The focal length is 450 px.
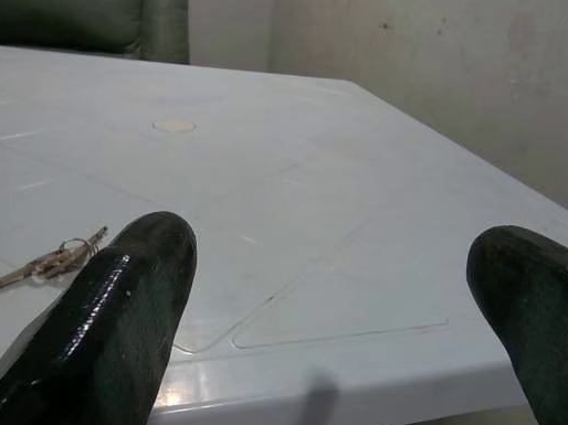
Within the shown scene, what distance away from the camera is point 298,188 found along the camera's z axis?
0.416m

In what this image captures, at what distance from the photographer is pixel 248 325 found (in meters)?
0.246

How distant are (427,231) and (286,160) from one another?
17.0cm

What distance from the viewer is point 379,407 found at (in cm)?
22.3

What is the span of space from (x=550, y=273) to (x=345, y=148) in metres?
0.469

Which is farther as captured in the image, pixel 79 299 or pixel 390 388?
pixel 390 388

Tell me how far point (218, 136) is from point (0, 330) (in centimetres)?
33.1

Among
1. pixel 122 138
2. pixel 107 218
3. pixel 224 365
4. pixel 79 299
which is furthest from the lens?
pixel 122 138

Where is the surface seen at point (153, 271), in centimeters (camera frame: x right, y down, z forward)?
(-2.2, 1.0, 7.8)

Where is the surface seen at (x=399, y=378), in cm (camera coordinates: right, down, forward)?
(5.8, 8.2, 22.4)

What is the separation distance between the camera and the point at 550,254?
0.080 m

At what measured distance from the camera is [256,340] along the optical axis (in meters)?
0.237

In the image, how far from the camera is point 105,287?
6.9 centimetres

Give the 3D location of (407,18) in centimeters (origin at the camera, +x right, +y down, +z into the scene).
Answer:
(25.1, -39.5, 89.6)

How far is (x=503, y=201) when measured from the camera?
1.486 feet

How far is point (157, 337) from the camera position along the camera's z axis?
82 millimetres

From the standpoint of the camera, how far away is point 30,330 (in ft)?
0.211

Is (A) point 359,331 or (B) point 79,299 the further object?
(A) point 359,331

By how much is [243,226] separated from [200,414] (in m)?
0.163

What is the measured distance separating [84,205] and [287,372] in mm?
206

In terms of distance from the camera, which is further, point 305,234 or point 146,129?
point 146,129

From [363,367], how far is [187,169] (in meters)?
0.260

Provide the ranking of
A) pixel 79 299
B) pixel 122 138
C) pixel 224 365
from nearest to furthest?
pixel 79 299 → pixel 224 365 → pixel 122 138
